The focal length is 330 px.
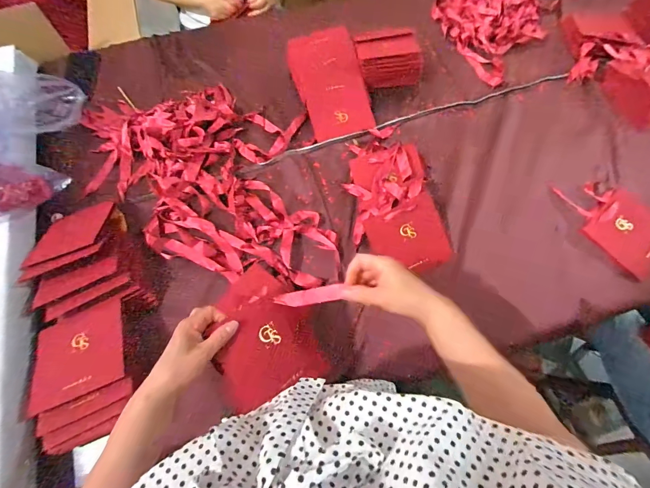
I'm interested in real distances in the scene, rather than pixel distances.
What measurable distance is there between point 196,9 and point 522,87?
128.1 cm

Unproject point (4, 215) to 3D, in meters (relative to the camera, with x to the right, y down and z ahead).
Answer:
(-0.589, -0.053, 0.613)

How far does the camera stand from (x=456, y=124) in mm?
782

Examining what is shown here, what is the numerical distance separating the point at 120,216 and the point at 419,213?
58.7 centimetres

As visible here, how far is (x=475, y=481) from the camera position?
8.66 inches

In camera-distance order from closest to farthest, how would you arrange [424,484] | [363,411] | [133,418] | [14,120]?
[424,484]
[363,411]
[133,418]
[14,120]

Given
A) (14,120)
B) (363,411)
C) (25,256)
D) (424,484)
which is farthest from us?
(14,120)

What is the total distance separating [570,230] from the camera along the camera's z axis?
25.48 inches

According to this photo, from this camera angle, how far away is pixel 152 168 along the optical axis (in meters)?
0.748

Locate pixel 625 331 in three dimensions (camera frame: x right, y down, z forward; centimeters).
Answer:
(76.5, 22.3, 85.0)

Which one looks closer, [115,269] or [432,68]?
[115,269]

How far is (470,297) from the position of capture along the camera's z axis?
0.630m

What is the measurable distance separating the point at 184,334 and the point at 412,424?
0.909 feet

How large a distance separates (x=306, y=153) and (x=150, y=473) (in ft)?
2.047

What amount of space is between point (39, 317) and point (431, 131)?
33.21 inches

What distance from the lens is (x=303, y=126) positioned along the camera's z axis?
792mm

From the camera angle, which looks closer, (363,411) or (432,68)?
(363,411)

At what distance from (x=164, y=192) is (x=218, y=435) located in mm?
558

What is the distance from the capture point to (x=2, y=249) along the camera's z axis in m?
0.616

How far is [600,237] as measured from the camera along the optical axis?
0.640 meters

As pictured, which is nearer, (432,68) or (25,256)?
(25,256)

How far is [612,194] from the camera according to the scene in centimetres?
68.0

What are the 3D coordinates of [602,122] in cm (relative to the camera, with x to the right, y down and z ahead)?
(63.1, -27.7, 75.8)
